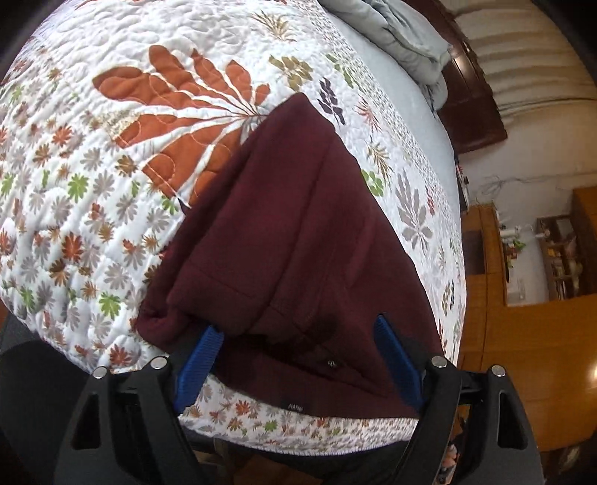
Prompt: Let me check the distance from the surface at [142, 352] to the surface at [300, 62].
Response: 33.8 centimetres

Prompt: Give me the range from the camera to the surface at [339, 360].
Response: 16.7 centimetres

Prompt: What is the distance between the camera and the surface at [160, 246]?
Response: 10.6 centimetres

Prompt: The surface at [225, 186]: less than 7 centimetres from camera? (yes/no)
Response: No

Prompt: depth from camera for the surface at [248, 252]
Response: 11.1 centimetres

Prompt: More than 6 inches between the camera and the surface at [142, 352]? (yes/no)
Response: No

